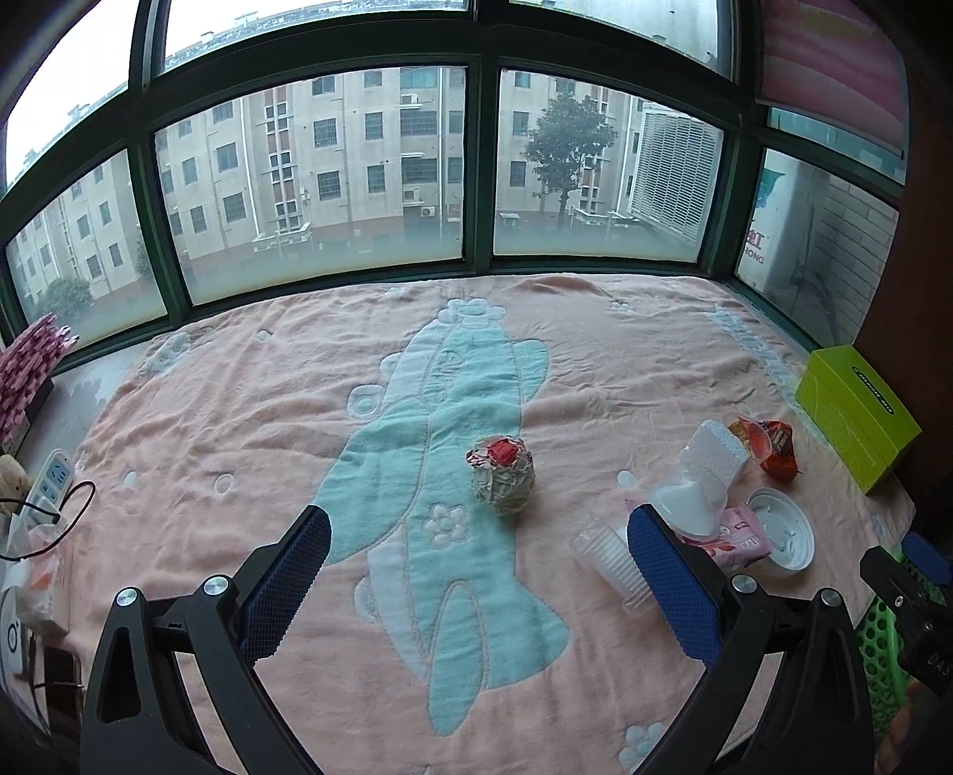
Is the crumpled paper ball slimmer than 2 cm?
[A] Yes
[B] No
[B] No
To bring the crumpled paper ball to the orange wrapper at (775,448), is the motion to the right or to the left in the image?
[A] right
[B] left
[A] right
Which horizontal direction must the pink wrapper at (742,537) itself travel to be centred in the picture?
[A] right
[B] left
[B] left
